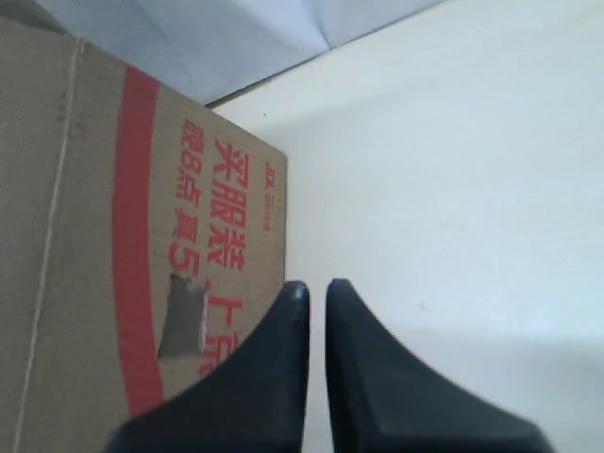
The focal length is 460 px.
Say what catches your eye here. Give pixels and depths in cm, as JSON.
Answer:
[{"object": "cardboard box", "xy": [86, 236], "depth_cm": 21.9}]

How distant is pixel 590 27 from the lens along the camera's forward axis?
0.846 feet

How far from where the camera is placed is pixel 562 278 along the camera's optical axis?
0.789ft

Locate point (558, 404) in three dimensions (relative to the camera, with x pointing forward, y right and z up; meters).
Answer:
(0.230, 0.126, -0.096)

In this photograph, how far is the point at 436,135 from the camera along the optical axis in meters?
0.30

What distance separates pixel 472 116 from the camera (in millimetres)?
287

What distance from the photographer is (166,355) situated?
24.6cm

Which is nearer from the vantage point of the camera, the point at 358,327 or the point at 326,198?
the point at 358,327

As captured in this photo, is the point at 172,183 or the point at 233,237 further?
the point at 233,237

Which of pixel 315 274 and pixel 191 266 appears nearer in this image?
pixel 191 266

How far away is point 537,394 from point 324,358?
0.418ft

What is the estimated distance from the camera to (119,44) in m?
0.36

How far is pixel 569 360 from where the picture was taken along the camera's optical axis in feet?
0.76

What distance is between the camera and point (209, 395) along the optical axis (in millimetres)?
65

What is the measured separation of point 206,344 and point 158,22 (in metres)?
0.23

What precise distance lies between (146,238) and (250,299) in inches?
3.53

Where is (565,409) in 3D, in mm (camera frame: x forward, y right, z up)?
(227, 128, -97)

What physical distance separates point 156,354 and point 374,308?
0.441ft
